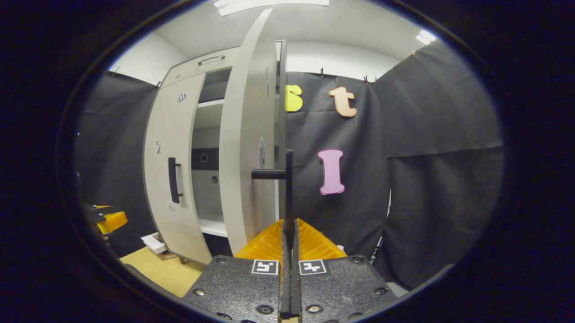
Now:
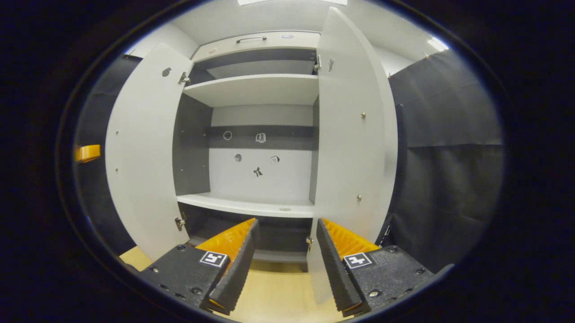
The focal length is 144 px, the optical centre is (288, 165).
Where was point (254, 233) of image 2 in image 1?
moved
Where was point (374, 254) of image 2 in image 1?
on the gripper
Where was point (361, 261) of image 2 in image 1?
on the gripper
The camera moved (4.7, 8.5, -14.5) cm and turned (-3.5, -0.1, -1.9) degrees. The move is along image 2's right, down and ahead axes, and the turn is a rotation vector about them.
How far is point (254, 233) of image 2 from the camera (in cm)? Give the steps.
Match in image 1: it moved, so can't triangulate
Depth by eye ≈ 12.5 cm
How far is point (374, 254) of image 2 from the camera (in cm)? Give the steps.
Match in image 1: it moves with the camera, so can't triangulate
Depth by eye ≈ 6.3 cm
